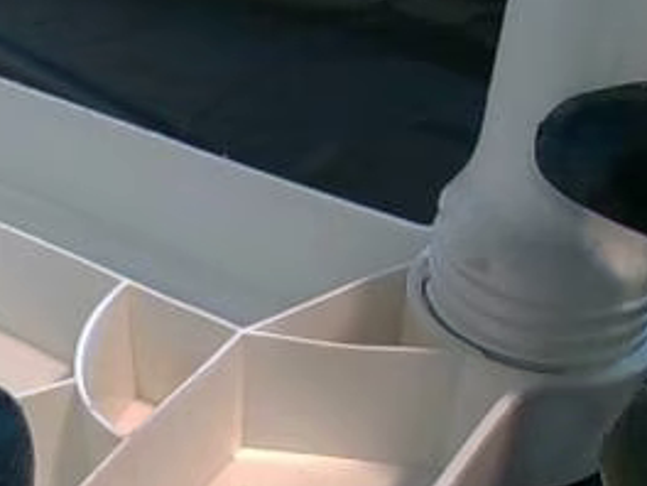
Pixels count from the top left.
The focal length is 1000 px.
Between the point at (613, 146) and the point at (20, 133), what's closest to the camera?
The point at (613, 146)
Okay, the point at (275, 246) versus the point at (564, 268): which one's closer to the camera?
The point at (564, 268)
Measure the point at (564, 268) to the point at (366, 457), straight line. No need to be exact.
About 6 centimetres
So is the point at (645, 276) further from the camera than 10 centimetres, would you say? Answer yes or no.
Yes
Find the distance between the point at (366, 457) and the camera. No need to be exact.
About 22 centimetres
